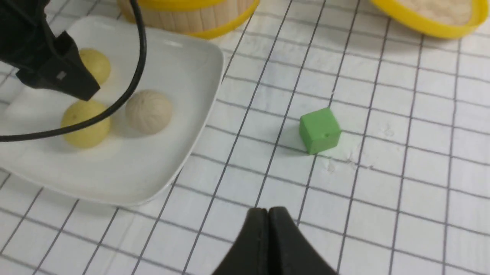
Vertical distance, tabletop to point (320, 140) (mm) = 30
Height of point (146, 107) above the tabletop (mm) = 51
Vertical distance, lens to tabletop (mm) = 359
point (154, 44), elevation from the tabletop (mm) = 16
